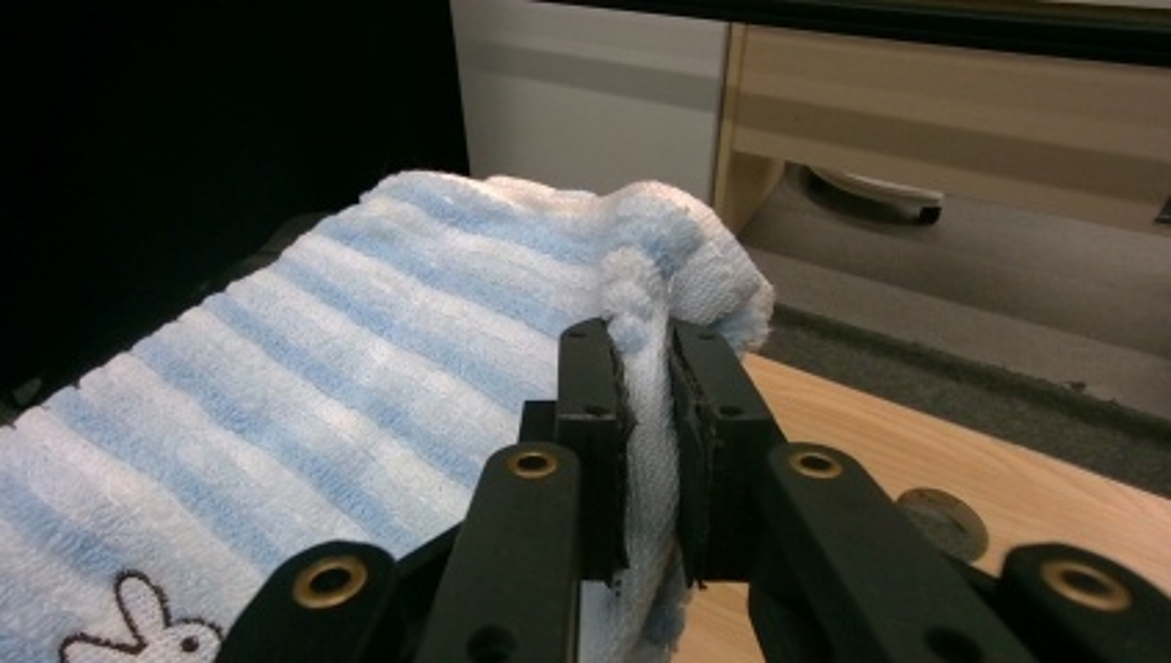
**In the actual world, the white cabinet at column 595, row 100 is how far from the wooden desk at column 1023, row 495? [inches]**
49.7 inches

